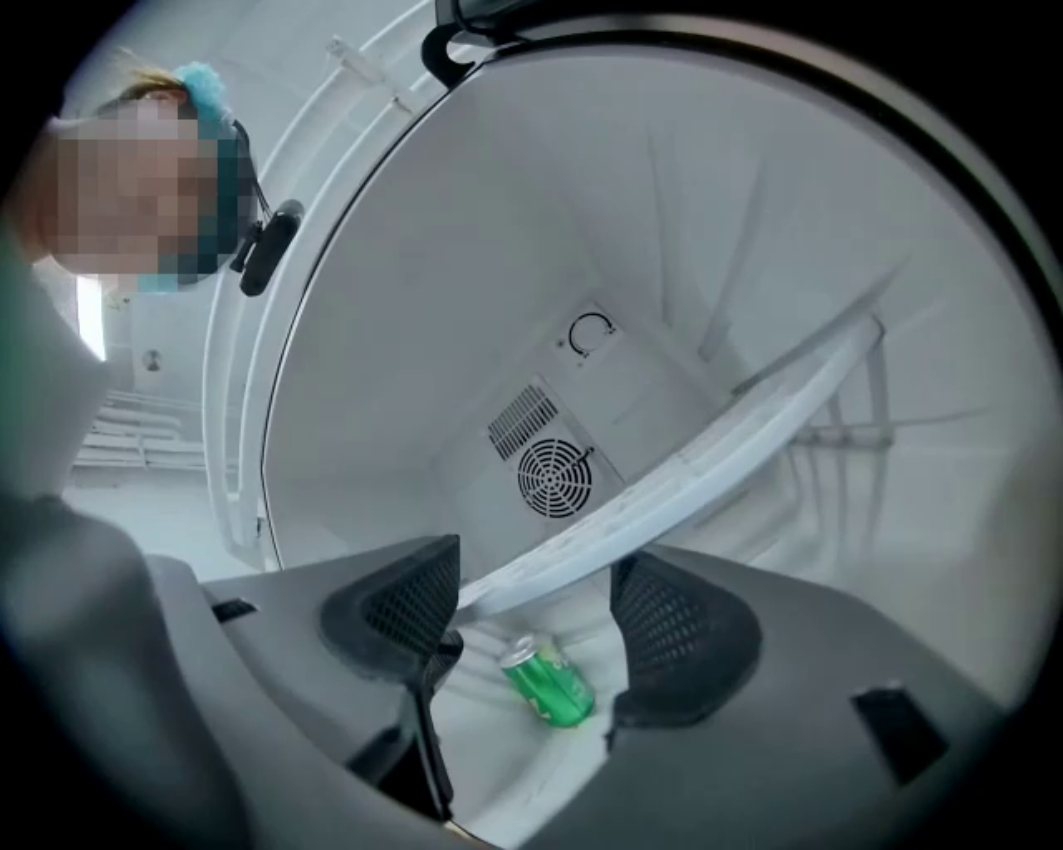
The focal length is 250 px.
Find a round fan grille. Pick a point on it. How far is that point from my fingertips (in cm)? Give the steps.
Where the fingertips would meet: pixel (516, 536), depth ≈ 10.7 cm
Round fan grille: pixel (555, 478), depth ≈ 24.7 cm
Ahead = object depth - fingertip depth = 24.7 - 10.7 = 14.0 cm
Right of the fingertips ≈ 3.0 cm
Down from the fingertips ≈ 0.8 cm
Straight-line distance = √(ahead² + right² + down²) = √(14.0² + 3.0² + 0.8²) = 14.3 cm
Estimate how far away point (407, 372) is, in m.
0.21
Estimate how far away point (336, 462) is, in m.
0.23
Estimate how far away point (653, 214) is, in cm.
8.9
